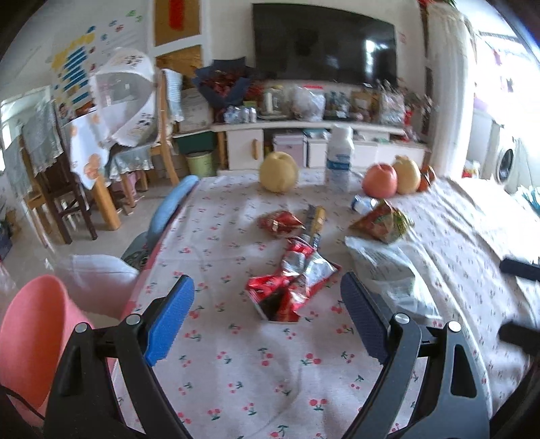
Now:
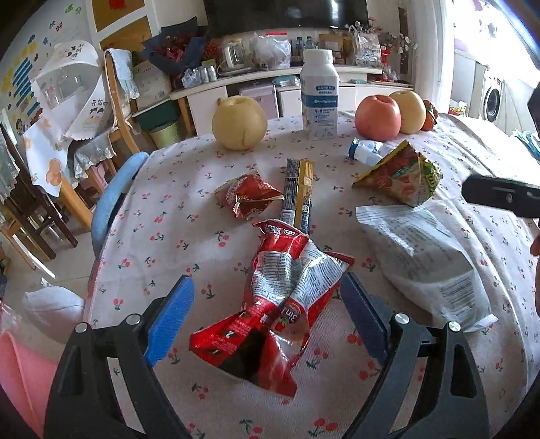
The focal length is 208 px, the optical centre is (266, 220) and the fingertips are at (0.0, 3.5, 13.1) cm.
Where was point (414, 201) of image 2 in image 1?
[388, 239]
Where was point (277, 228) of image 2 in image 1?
[298, 241]
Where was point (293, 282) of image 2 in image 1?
[304, 268]
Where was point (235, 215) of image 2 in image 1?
[273, 232]
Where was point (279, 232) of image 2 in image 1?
[299, 243]
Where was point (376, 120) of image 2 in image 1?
[377, 183]
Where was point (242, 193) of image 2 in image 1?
[280, 220]
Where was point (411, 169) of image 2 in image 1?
[386, 218]
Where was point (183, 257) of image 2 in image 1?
[234, 252]
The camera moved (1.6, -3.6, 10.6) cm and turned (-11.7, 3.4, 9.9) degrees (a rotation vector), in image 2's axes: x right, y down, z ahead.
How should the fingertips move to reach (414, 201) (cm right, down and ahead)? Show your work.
In image 1: (388, 239)
Lens distortion: too large to triangulate
Depth by eye ≈ 15.9 cm
Right of the camera ≈ 14.0 cm
Down from the camera ≈ -1.8 cm
Offset = (right, down, depth) - fingertips = (14.0, -1.8, 15.9) - (0.0, 3.5, 13.1) = (14.0, -5.3, 2.8) cm
If I closed now, would that point be between the fingertips? no
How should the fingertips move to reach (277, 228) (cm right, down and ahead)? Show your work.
In image 1: (298, 241)
Lens distortion: small
Without the rotation = (298, 241) rotated by (11.7, -3.4, -9.9) degrees = (285, 194)
Parallax in y = 194 - 228 = -34 px
Pixels from centre = 194 - 220 = -26 px
Depth = (focal length × move down - pixels from centre × move ahead) / parallax = (208 × (-3.6) - (-26) × 10.6) / (-34) = (-748.8 - (-275.6)) / (-34) = -473.2 / (-34) = 13.9 cm
Right of the camera = (x - centre x) × depth / focal length = (277 - 266) × 13.9 / 208 = 0.7 cm
Down from the camera = (y - centre y) × depth / focal length = (228 - 220) × 13.9 / 208 = 0.5 cm
Offset = (right, down, depth) - fingertips = (0.7, 0.5, 13.9) - (0.0, 3.5, 13.1) = (0.7, -3.0, 0.8) cm
If I closed now, would that point be between the fingertips? no
